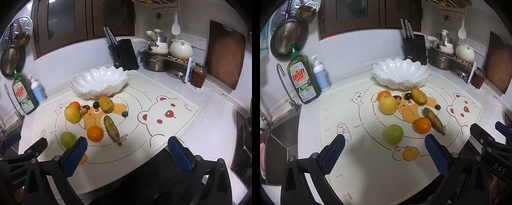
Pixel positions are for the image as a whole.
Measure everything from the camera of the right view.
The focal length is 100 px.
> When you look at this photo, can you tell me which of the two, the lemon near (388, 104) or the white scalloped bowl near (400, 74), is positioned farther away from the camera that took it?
I think the white scalloped bowl.
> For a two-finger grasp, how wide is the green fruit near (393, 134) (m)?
It's about 0.050 m across.
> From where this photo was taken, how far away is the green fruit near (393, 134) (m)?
It's about 0.215 m away.
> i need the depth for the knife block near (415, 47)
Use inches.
It's 18.9 in away.
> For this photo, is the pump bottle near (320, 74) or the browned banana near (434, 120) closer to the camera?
The browned banana is closer to the camera.
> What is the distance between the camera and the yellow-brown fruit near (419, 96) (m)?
The depth is 0.320 m.
